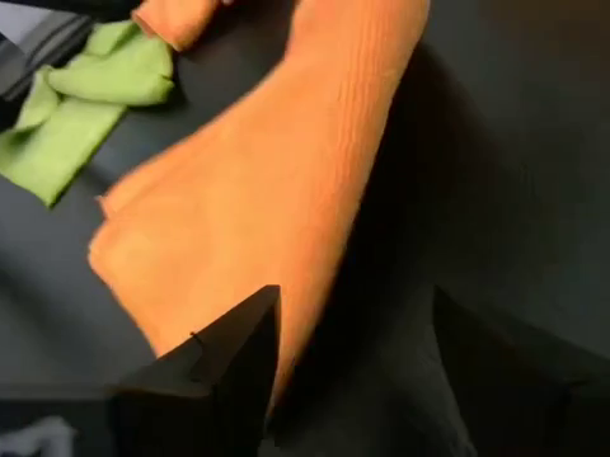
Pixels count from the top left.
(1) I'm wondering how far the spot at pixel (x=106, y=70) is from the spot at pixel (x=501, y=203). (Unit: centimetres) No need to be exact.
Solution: approximately 40 centimetres
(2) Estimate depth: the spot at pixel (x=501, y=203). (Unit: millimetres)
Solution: approximately 140 millimetres
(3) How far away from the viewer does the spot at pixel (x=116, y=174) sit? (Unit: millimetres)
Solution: approximately 306 millimetres
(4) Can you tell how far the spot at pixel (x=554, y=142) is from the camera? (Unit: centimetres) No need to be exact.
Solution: approximately 14 centimetres
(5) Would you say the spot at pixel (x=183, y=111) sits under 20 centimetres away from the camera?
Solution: no
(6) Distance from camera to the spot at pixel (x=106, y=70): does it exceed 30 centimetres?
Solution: yes
